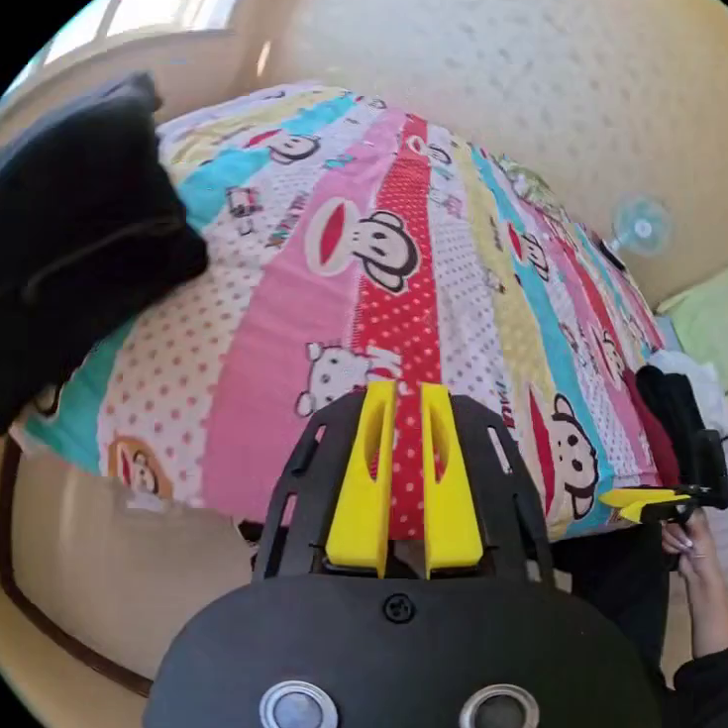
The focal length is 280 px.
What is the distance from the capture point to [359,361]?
29.2 cm

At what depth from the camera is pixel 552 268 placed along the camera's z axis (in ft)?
2.056

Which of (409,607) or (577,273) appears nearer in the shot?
(409,607)

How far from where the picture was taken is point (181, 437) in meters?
0.218

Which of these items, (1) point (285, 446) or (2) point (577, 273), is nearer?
(1) point (285, 446)

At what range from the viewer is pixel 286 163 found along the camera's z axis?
47.8 cm

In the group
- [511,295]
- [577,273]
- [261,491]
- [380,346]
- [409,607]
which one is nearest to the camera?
[409,607]

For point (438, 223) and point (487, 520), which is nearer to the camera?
point (487, 520)

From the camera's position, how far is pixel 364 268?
14.86 inches

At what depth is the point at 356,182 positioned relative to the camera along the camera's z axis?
1.653 ft

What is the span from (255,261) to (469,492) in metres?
0.349

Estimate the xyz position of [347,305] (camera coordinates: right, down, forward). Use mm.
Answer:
(-21, -69, 332)

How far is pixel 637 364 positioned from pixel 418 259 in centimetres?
76.1

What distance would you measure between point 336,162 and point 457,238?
0.309 m

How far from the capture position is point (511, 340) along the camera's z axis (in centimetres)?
40.2

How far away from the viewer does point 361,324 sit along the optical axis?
321 mm

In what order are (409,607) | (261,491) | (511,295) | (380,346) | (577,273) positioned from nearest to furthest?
(409,607), (261,491), (380,346), (511,295), (577,273)

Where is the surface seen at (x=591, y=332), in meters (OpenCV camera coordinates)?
(0.566, -0.096, 0.553)

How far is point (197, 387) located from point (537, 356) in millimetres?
475

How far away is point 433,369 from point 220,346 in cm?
23.0

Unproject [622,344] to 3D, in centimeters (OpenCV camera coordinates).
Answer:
(75.9, -8.3, 60.2)

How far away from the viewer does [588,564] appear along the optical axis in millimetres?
379

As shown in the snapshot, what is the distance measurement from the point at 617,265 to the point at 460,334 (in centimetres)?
147.1
